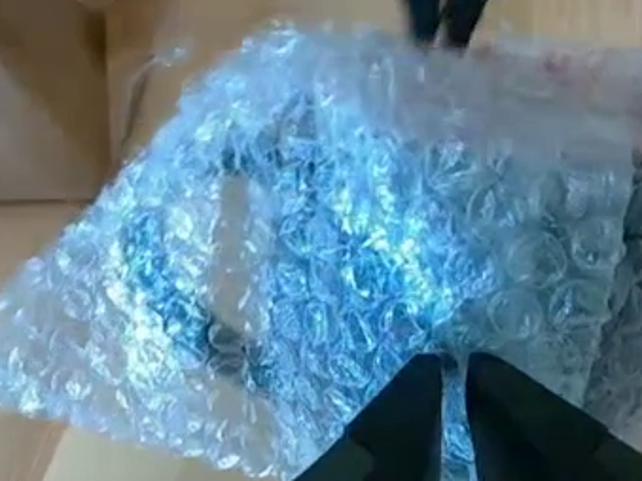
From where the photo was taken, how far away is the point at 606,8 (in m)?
0.29

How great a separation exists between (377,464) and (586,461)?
0.02 m

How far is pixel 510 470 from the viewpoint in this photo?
0.07 m

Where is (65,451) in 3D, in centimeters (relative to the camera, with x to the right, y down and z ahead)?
(-8.8, 7.4, 22.2)

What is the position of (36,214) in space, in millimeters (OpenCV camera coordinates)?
(-120, -10, 279)

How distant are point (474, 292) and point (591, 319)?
2.4cm

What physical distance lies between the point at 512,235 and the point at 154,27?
269 mm

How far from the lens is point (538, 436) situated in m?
0.07

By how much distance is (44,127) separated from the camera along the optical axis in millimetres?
244

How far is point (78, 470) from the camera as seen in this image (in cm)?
21.7

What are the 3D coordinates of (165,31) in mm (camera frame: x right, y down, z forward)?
(-77, -105, 328)

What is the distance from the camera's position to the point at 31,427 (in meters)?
0.23

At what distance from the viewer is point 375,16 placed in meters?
0.31

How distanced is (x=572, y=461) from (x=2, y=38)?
0.724 ft

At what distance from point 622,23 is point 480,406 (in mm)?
264

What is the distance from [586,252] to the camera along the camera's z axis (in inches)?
4.29

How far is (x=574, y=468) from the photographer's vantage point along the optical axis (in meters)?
0.06
